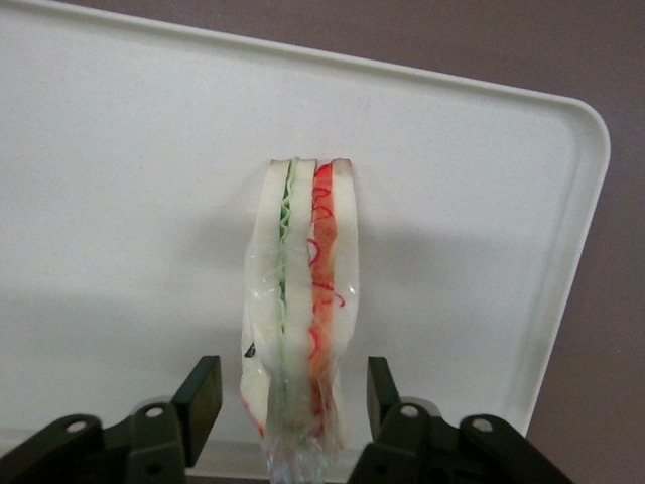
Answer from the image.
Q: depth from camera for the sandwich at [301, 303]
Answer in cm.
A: 16.8
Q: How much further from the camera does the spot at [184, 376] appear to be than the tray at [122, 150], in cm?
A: 3.5
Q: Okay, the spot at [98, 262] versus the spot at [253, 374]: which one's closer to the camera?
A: spot at [253, 374]
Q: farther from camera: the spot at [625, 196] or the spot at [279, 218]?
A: spot at [625, 196]
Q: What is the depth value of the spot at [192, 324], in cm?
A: 24.0
